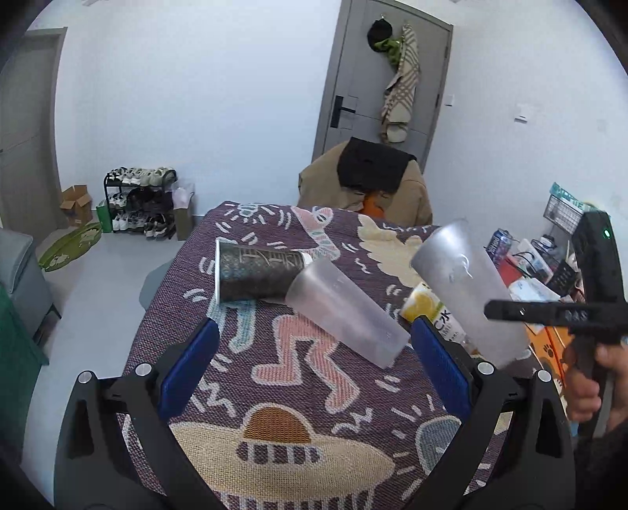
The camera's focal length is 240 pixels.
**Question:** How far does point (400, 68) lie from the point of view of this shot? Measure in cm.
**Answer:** 119.4

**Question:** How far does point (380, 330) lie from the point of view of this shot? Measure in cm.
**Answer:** 26.4

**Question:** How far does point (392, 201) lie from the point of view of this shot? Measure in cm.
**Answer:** 94.3

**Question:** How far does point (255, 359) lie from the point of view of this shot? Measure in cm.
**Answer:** 26.1

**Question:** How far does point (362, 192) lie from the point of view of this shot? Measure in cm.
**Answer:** 102.2

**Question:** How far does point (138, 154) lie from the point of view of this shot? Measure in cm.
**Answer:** 142.9

